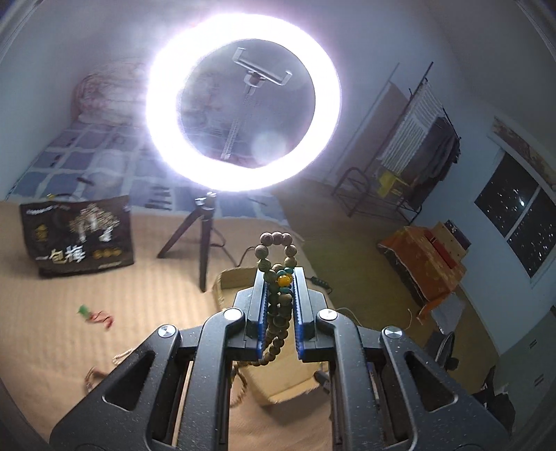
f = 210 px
Q: How much farther from the camera is point [161, 173] than point [298, 150] (cm)? Digits only.
A: 33.5
Q: Is point [271, 375] nearer the camera than point [352, 69], or is it the reverse?
A: point [271, 375]
Q: quick check: point [338, 272] or point [195, 48] closer to cam?
A: point [195, 48]
Q: What depth would a depth sensor at the camera report for point [452, 141] (cm)? Digits only.
A: 159.2
Q: Between point [195, 48] and point [452, 141], what's the distance (cm)? Digits only.
A: 247.8
